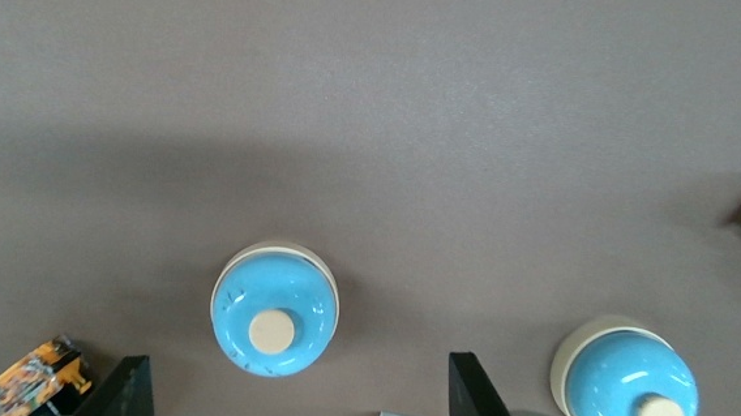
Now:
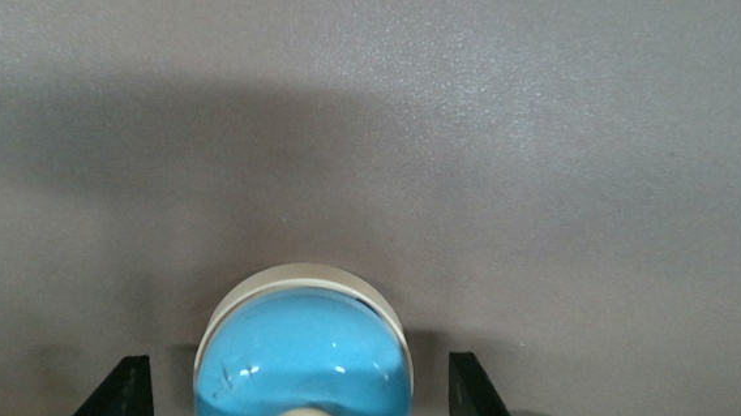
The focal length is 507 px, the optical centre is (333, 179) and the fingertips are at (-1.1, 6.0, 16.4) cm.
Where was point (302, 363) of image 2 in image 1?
[270, 289]
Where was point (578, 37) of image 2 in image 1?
[425, 104]
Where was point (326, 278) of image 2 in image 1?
[286, 247]
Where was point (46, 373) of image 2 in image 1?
[123, 313]
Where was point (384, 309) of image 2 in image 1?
[319, 264]
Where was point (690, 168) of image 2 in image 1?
[498, 178]
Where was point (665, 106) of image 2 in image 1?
[480, 142]
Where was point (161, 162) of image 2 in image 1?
[189, 183]
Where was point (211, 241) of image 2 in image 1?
[220, 229]
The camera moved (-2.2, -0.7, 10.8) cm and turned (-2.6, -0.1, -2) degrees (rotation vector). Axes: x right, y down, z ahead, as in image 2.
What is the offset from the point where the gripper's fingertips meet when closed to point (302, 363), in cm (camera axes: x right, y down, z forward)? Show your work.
Match in image 1: (270, 289)
Lens distortion: small
With the camera's turn undone = (270, 289) rotated by (2.6, 0.1, 2) degrees = (268, 263)
Parallax in y = 263 - 363 = -100 px
Pixels from centre = 263 - 179 = 84 px
Depth = (focal length * move down - pixels from centre * move ahead) / parallax = (507 * (-0.7) - 84 * 10.8) / (-100) = (-354.9 - 907.2) / (-100) = -1262.1 / (-100) = 12.6 cm
Right of the camera = (x - centre x) * depth / focal length = (302 - 333) * 12.6 / 507 = -0.8 cm
Down from the camera = (y - centre y) * depth / focal length = (363 - 179) * 12.6 / 507 = 4.6 cm
From the fingertips = (right, down, depth) - fingertips = (-0.8, 4.6, 12.6) - (-1.1, 6.0, 16.4) = (0.3, -1.4, -3.8) cm
Between the fingers? no
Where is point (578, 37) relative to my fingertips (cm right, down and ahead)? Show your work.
Match in image 1: (425, 104)
Lens distortion: small
With the camera's turn undone = (425, 104) rotated by (2.6, 0.1, 2) degrees = (430, 84)
Parallax in x = 430 - 578 = -148 px
Pixels from centre = 430 - 333 = 97 px
Depth = (focal length * move right - pixels from centre * move ahead) / parallax = (507 * (-2.2) - 97 * 10.8) / (-148) = (-1115.4 - 1047.6) / (-148) = -2163 / (-148) = 14.6 cm
Right of the camera = (x - centre x) * depth / focal length = (578 - 333) * 14.6 / 507 = 7.1 cm
Down from the camera = (y - centre y) * depth / focal length = (37 - 179) * 14.6 / 507 = -4.1 cm
From the fingertips = (right, down, depth) - fingertips = (7.1, -4.1, 14.6) - (-1.1, 6.0, 16.4) = (8.2, -10.1, -1.8) cm
Between the fingers? no
